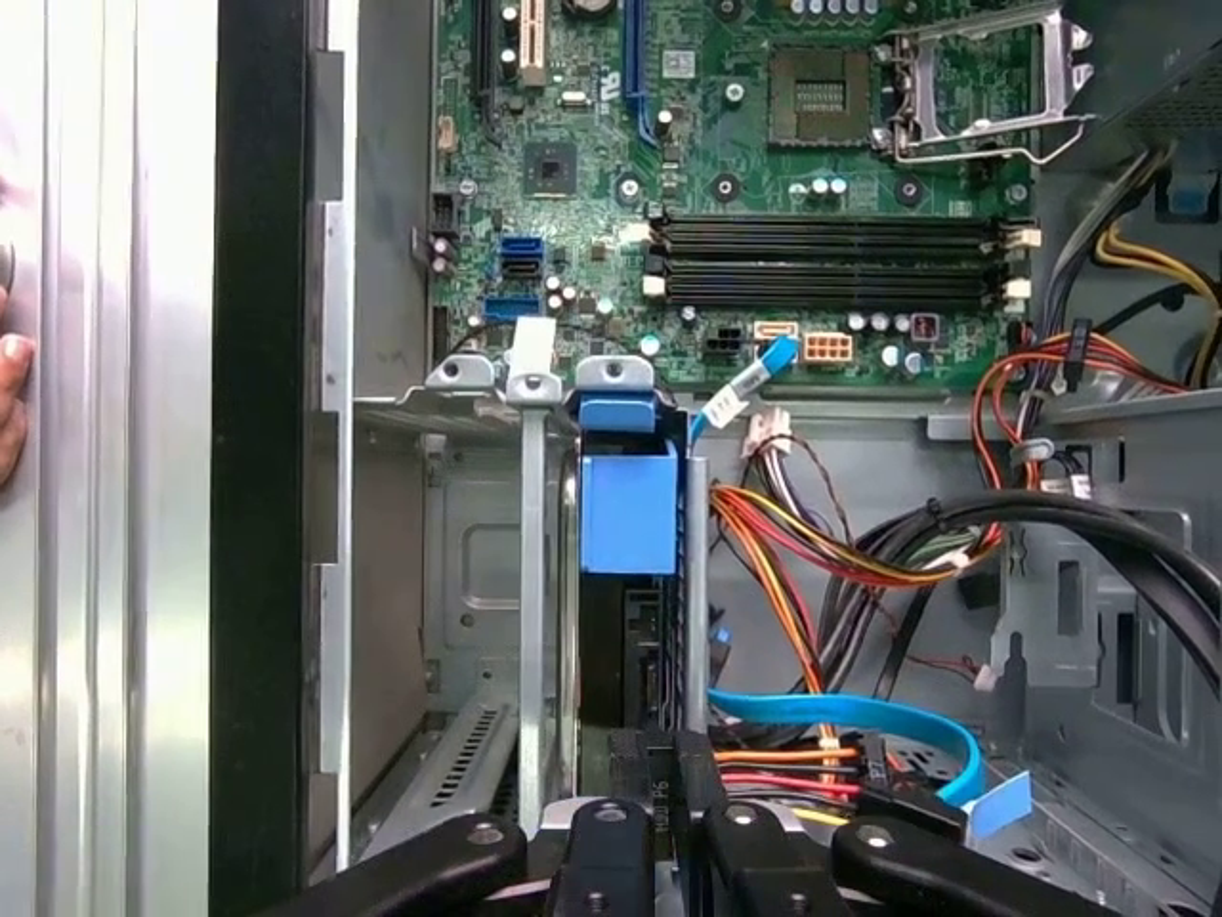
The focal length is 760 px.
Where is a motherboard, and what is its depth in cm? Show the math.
Location: (673, 176)
Opposite edges: (432, 196), (1030, 196)
Size in pixels = 1030 - 432 = 598 px
Physical size ≈ 24.1 cm
Distance = focal length × physical size / size in pixels = 760 × 24.1 / 598 = 30.6 cm
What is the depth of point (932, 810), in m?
0.119
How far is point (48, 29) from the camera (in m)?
0.326
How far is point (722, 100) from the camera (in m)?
0.307
